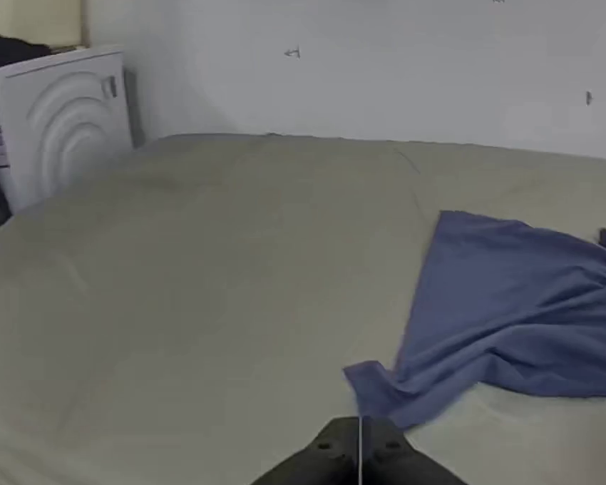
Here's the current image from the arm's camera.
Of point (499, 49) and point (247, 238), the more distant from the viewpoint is point (499, 49).
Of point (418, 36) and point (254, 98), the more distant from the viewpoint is point (254, 98).
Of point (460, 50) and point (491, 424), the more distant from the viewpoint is point (460, 50).
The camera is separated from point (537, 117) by 113.4 cm.
